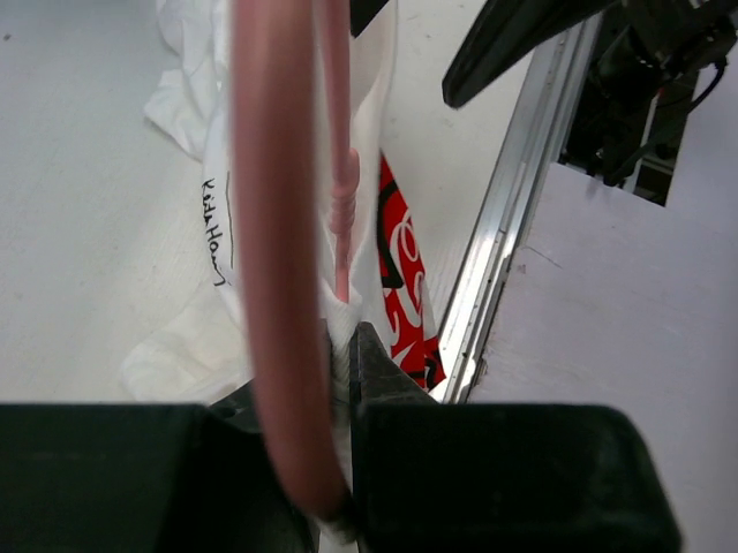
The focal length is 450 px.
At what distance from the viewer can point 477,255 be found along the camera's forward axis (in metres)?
0.414

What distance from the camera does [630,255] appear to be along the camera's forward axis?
1.380 feet

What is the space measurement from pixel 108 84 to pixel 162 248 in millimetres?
171

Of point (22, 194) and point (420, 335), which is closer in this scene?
point (420, 335)

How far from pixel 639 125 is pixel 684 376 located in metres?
0.243

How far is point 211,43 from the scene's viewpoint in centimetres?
43.3

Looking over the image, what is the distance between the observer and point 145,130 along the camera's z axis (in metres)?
0.419

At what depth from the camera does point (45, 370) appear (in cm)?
37.6

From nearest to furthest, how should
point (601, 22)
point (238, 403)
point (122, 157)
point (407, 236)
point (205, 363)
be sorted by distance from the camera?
point (238, 403)
point (407, 236)
point (205, 363)
point (122, 157)
point (601, 22)

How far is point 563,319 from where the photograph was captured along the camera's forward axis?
1.327 ft

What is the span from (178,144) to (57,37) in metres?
0.164

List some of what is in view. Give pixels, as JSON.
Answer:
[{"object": "hanger", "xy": [277, 230]}]

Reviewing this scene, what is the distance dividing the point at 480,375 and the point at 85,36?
0.489 meters

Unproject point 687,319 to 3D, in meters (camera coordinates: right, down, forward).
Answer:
(0.303, 0.036, 0.414)

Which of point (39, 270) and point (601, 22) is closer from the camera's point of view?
point (39, 270)

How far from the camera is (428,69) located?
1.457 ft

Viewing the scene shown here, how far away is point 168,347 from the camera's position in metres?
0.384

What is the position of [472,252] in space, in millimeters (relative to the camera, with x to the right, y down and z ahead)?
(102, -26, 414)
